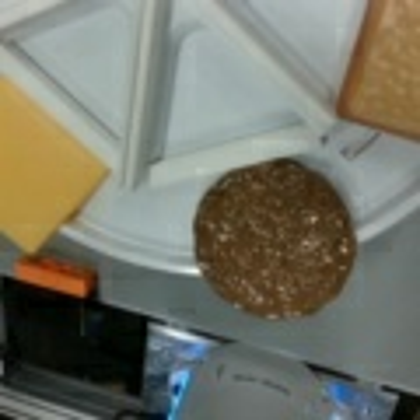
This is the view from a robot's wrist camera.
**Tell me the width of the patty in the real world.
a: 0.14 m
b: 0.07 m
c: 0.28 m
d: 0.03 m**
b: 0.07 m

